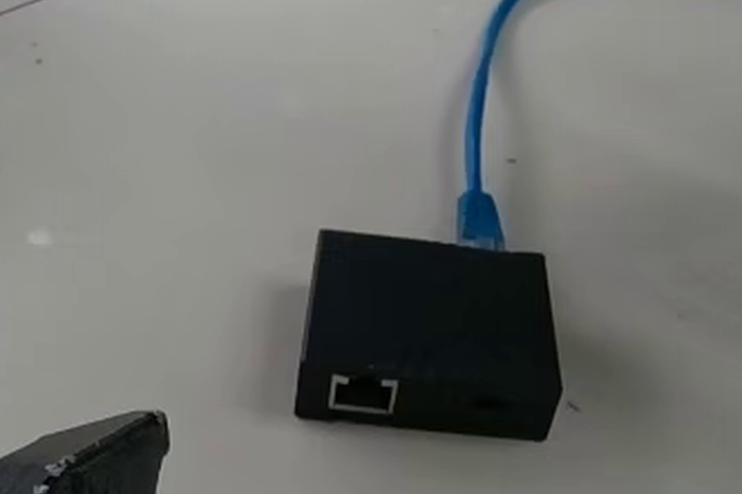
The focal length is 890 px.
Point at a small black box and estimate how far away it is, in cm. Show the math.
Location: (430, 331)
Edge pixels: (307, 323), (556, 349)
Apparent span = sqrt((556 - 307)**2 + (349 - 323)**2) = 250 px
Physical span ~ 5.4 cm
Distance from the camera = focal length * physical span / apparent span = 890 * 5.4 / 250 = 19.2 cm
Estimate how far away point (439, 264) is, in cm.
20.5
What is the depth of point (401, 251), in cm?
20.6
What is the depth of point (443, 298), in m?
0.198
